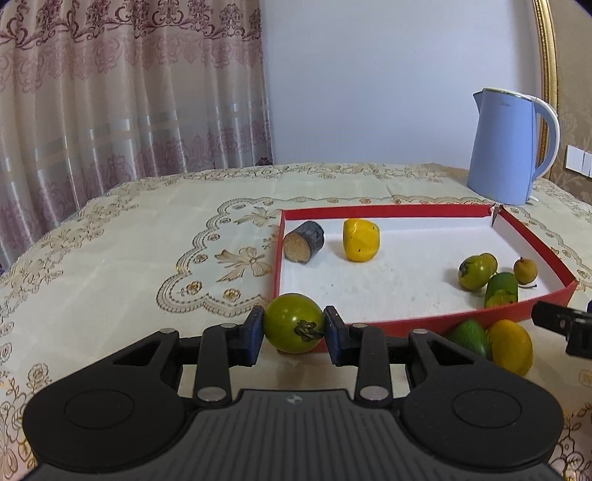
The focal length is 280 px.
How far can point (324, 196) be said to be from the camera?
467 mm

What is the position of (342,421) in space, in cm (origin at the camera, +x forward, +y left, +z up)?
(5.1, -1.1, -3.8)

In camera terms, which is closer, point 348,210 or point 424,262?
point 424,262

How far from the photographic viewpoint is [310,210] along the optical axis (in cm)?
33.0

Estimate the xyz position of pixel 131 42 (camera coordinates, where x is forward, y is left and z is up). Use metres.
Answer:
(0.603, 0.532, 0.668)

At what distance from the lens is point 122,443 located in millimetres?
38

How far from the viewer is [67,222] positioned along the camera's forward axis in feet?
1.524

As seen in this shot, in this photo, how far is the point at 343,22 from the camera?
90.2 cm

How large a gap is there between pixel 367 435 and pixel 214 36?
1.335 metres

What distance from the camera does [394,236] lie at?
0.326 meters

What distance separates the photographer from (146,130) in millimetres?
820

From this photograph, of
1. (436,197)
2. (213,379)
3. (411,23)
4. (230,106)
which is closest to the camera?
(213,379)

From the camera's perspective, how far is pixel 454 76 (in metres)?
0.825

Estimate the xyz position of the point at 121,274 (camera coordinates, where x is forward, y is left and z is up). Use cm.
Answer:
(28.7, 20.7, -3.3)

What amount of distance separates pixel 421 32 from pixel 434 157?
1.848 ft

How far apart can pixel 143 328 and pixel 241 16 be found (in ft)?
4.492

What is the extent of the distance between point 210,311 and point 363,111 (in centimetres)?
113.1

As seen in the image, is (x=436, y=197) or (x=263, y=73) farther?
(x=263, y=73)

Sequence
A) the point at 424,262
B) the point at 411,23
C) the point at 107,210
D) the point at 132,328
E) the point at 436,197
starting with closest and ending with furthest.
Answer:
1. the point at 132,328
2. the point at 424,262
3. the point at 436,197
4. the point at 107,210
5. the point at 411,23

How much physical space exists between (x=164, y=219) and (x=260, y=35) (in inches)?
45.98

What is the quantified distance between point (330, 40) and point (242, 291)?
1204 mm

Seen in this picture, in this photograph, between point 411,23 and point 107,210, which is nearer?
point 107,210

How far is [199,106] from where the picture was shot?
3.075 ft
